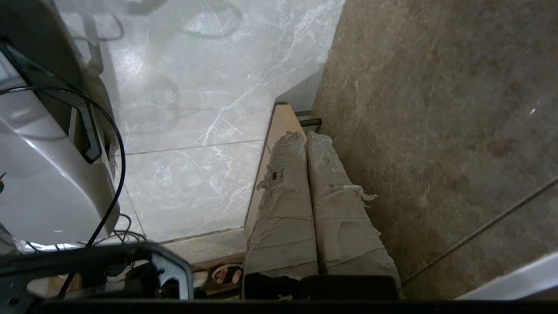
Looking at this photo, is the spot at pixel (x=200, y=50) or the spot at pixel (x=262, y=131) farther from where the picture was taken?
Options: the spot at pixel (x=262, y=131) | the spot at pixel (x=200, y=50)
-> the spot at pixel (x=262, y=131)
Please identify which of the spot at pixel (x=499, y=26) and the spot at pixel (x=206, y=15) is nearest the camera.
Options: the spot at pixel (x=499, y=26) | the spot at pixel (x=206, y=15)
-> the spot at pixel (x=499, y=26)
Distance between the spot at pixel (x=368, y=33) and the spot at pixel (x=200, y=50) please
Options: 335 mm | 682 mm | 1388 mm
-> 335 mm
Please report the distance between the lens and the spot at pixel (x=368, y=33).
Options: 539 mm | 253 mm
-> 539 mm
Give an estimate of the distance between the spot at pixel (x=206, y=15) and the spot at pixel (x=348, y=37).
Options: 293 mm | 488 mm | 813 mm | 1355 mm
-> 293 mm
